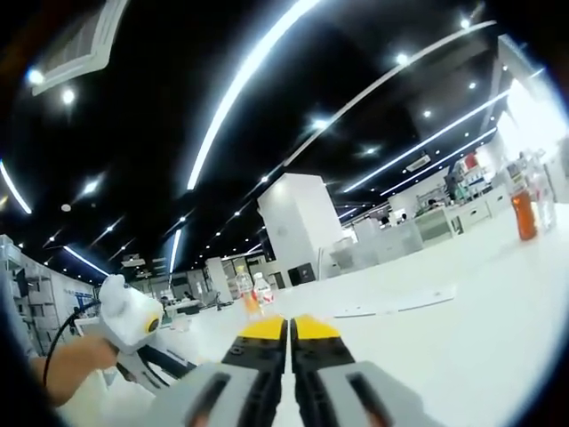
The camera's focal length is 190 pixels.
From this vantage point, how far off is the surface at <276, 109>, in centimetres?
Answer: Approx. 223.0 centimetres
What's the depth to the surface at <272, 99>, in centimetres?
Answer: Approx. 203.3 centimetres
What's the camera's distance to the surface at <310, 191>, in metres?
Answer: Approx. 3.655 metres
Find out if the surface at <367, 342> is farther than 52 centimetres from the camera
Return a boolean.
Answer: False
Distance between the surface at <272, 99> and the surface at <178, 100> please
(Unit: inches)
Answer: Approx. 47.1 inches
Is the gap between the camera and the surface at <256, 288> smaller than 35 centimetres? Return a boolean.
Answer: False
